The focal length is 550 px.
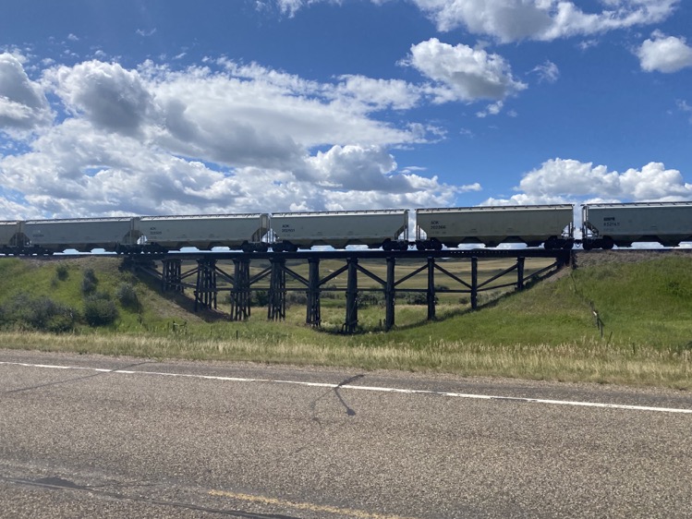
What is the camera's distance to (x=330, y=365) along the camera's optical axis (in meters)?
11.3

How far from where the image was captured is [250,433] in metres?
6.37

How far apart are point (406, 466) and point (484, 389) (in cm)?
359

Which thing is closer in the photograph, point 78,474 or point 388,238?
point 78,474

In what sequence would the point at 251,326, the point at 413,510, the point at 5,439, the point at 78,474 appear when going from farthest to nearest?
the point at 251,326, the point at 5,439, the point at 78,474, the point at 413,510

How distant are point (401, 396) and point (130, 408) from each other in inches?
149

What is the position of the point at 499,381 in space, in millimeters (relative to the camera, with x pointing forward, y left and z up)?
(9289, -2590, -2068)

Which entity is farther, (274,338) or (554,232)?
(554,232)

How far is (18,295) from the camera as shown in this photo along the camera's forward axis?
1160 inches

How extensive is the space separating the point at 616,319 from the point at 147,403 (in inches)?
815

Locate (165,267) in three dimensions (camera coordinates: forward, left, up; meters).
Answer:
(36.16, 11.84, -0.52)

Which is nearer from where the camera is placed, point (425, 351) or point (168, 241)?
point (425, 351)

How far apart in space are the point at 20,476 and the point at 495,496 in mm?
4350

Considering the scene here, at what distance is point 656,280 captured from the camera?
25.1 meters

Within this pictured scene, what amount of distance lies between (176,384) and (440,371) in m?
4.77

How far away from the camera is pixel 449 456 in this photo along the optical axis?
5539mm

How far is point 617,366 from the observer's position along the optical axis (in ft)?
33.8

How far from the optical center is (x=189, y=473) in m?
5.20

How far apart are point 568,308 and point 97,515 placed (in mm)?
23383

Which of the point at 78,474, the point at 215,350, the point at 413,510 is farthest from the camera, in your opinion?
the point at 215,350

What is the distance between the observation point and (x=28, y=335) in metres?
17.0

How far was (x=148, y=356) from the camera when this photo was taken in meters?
12.8

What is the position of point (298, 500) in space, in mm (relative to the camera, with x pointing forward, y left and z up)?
(4613, 395, -2019)
